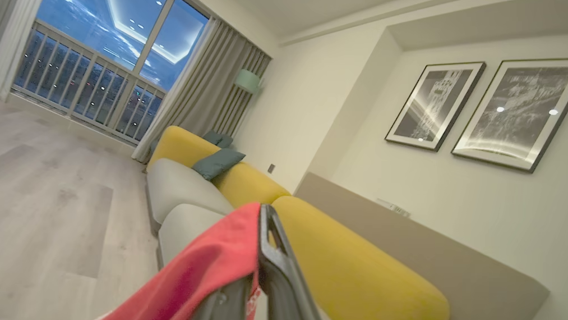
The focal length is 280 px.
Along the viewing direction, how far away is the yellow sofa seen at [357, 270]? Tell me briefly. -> About 1.22 meters from the camera.
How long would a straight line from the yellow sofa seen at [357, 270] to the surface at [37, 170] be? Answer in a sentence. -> They're about 2.13 meters apart.
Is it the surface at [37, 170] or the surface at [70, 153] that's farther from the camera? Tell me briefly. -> the surface at [70, 153]
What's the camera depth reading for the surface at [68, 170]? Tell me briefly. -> Approximately 2.05 meters.
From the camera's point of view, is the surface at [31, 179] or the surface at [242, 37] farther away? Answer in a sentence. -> The surface at [242, 37] is more distant.
